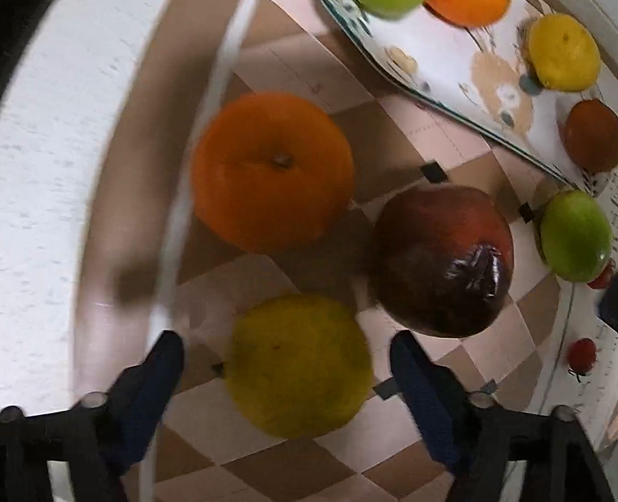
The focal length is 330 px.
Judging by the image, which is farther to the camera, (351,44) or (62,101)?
(351,44)

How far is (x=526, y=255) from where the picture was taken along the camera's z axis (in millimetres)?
184

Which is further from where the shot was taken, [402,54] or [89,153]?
[402,54]

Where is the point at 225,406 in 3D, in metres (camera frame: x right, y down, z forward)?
(-0.040, 0.077, 0.144)

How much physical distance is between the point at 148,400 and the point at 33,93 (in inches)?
6.86

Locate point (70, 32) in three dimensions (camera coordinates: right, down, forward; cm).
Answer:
(-13.6, -12.9, 11.8)

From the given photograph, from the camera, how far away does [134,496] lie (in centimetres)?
13.1

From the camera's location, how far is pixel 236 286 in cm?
14.4

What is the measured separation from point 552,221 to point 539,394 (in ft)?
0.47

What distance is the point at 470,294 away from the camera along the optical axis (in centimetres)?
10.2

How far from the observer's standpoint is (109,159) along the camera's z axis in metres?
0.13

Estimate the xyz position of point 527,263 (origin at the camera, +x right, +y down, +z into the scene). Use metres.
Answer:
(0.149, 0.009, 0.185)

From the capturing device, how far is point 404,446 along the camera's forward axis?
16.7 centimetres

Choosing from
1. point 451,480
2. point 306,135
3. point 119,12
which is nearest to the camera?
point 306,135

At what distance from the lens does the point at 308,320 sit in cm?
10.9

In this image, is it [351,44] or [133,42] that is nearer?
[133,42]

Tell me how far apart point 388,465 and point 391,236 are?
0.15m

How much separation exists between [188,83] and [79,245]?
96 millimetres

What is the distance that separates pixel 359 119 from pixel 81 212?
146 mm

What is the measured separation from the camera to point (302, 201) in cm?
10.4

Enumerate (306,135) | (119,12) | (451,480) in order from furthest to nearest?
(451,480) > (119,12) > (306,135)

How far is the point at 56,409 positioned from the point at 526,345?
0.991ft

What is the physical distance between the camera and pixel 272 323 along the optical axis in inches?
4.32
